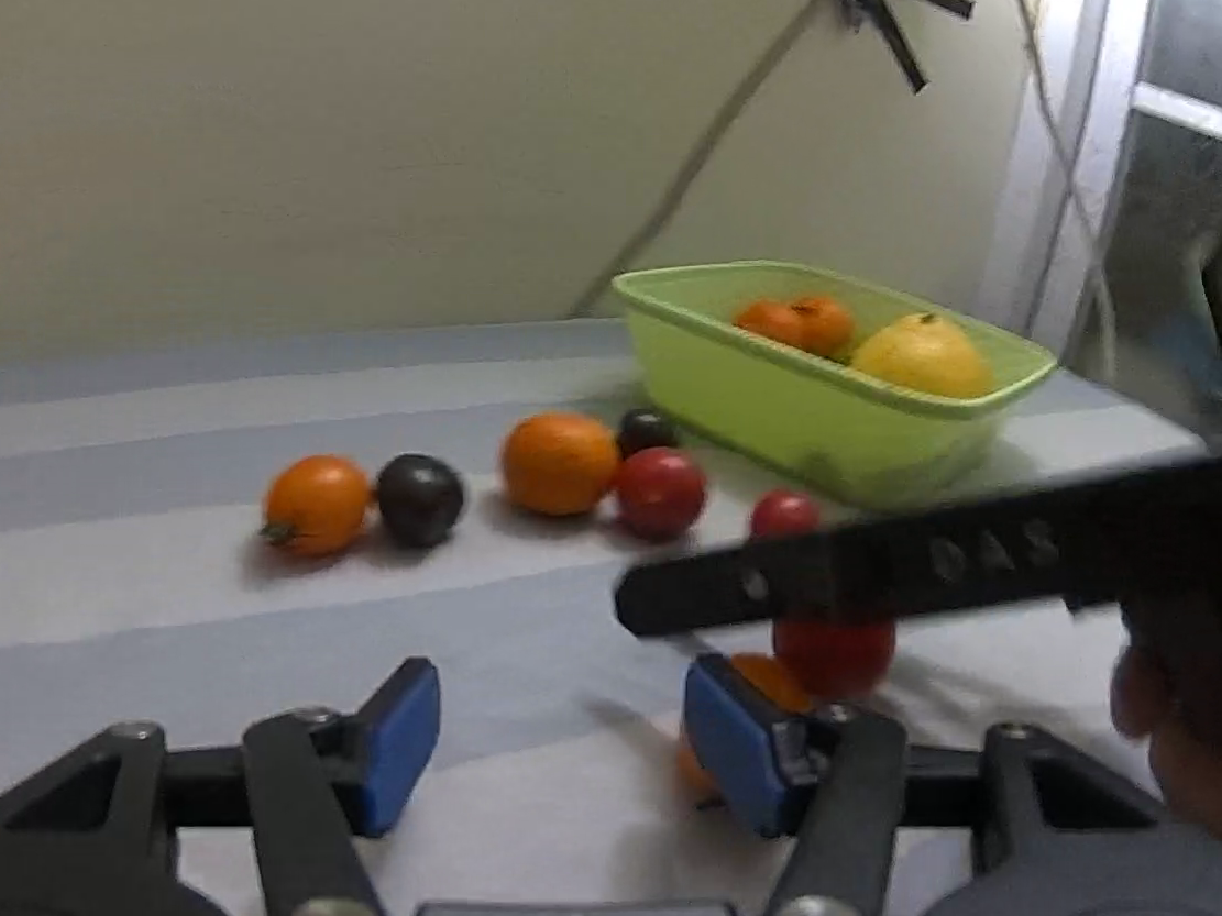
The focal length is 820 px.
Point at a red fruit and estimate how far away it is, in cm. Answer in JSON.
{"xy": [662, 487], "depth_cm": 25.0}
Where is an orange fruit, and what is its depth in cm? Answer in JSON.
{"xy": [558, 458], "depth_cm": 25.2}
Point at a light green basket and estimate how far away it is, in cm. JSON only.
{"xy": [870, 442], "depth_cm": 27.8}
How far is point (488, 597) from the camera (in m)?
0.224
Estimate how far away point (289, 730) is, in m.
0.095
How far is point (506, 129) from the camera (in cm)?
41.8
